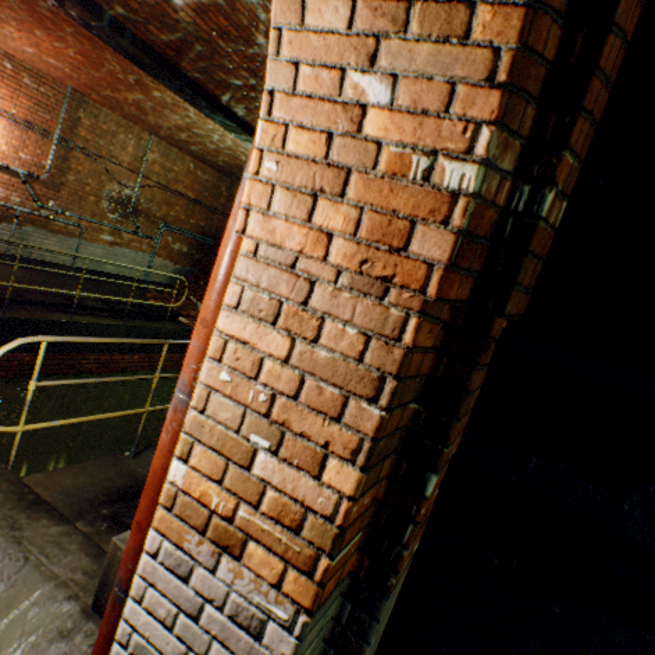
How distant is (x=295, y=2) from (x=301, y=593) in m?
1.69

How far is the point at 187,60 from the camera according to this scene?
229 inches

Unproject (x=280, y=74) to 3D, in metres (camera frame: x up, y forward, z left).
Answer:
(0.74, 1.31, 0.14)

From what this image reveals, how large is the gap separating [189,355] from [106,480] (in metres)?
2.90

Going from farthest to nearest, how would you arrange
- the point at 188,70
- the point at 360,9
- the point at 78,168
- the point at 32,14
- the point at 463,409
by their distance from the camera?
the point at 78,168 > the point at 32,14 > the point at 188,70 > the point at 463,409 > the point at 360,9

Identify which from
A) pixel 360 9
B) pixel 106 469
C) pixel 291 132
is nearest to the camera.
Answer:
pixel 360 9

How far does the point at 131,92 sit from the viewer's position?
9287mm

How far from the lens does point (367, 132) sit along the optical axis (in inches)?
48.0

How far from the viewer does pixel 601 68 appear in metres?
1.21

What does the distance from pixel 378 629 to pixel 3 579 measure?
7.42ft

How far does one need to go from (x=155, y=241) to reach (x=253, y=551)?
12.7m

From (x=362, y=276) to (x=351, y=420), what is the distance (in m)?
0.42

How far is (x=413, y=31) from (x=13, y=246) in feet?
36.3

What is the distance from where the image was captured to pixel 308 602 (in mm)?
1311

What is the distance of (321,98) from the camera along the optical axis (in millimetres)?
1268

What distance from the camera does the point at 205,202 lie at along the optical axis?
45.7 feet

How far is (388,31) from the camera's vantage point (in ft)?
3.71

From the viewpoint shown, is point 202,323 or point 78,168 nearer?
point 202,323

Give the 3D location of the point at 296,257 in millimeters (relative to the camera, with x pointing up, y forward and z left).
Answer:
(214, 1387, 95)

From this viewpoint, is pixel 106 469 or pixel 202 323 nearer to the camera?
pixel 202 323

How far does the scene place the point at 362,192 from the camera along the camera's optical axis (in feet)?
4.10

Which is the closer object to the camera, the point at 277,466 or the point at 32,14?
the point at 277,466

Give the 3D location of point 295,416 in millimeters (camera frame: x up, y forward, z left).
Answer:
(-275, 1360, 98)
